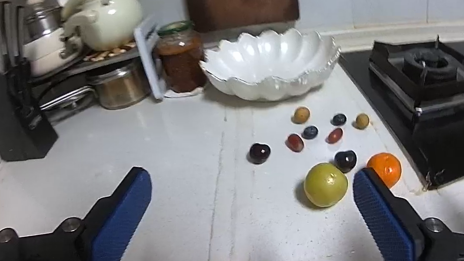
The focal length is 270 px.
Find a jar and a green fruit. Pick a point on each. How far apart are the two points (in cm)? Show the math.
Jar: at (180, 61), depth ≈ 54.0 cm
Green fruit: at (325, 185), depth ≈ 26.0 cm
Difference in the image plane ≈ 27.9 cm
Depth difference = 54.0 − 26.0 = 28.0 cm
Distance = √(difference in the image plane² + depth difference²) = √(27.9² + 28.0²) = 39.5 cm
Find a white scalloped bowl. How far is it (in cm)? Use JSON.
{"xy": [272, 65], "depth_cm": 62.5}
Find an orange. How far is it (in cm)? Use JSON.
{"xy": [384, 168], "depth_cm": 27.0}
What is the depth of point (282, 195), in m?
0.304
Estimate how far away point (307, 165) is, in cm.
34.2
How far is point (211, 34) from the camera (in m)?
0.676
